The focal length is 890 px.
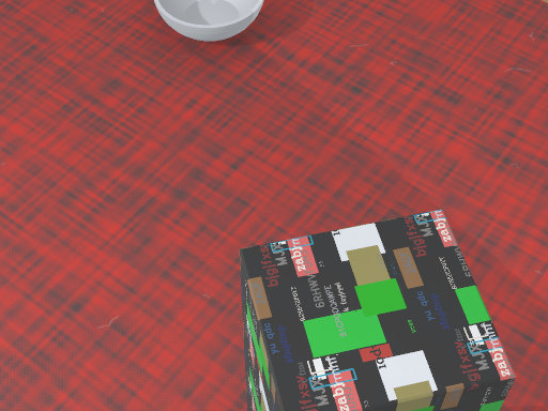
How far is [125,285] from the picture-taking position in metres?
0.53

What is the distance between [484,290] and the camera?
1.745 ft

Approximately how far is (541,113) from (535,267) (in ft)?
0.42

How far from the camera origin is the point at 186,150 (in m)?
0.60

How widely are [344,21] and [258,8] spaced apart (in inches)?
2.89

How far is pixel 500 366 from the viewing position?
0.30m

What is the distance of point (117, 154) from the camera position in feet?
1.95

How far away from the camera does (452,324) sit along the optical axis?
12.08 inches

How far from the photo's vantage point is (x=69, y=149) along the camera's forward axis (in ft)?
1.96

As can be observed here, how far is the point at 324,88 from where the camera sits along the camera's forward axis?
24.82 inches

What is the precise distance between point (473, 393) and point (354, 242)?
0.07 meters

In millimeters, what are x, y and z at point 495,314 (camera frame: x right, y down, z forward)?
(129, 64, 522)

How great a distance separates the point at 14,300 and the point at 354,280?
0.918 feet

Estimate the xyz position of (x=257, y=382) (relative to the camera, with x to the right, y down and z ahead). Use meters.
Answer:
(-0.007, 0.071, 0.357)
